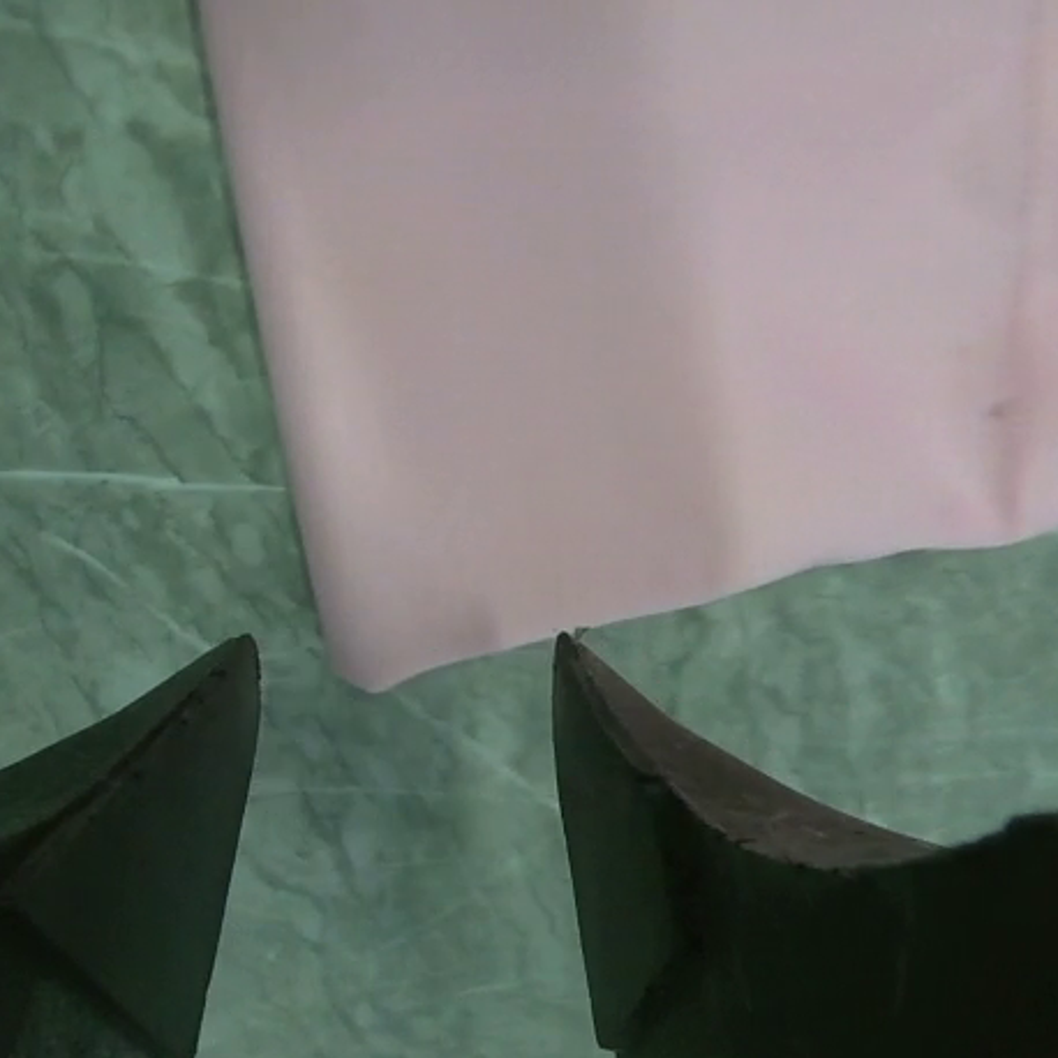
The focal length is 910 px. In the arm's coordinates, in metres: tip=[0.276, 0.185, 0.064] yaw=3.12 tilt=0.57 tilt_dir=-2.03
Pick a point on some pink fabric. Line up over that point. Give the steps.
Pink fabric: at (664, 301)
Where the gripper would land: (350, 554)
Gap right in the image ≈ 0.069 m
Gap up in the image ≈ 0.051 m
Image right, in the arm's axes = (cos(yaw), sin(yaw)) = (cos(3.12), sin(3.12)) = (-1.000, 0.022)
Image up, in the arm's axes = (-sin(yaw), cos(yaw)) = (-0.022, -1.000)
Move = gap right × image right + gap up × image up = 0.069 × (-1.000, 0.022) + 0.051 × (-0.022, -1.000) = (-0.070, -0.049) m
Target = tip + move = (0.276, 0.185) + (-0.070, -0.049) = (0.206, 0.136) m
Length of the move = √((-0.070)² + (-0.049)²) = 0.085 m
Lined up to begin with (within 0.02 m)? 0.085 ≥ 0.02, so no
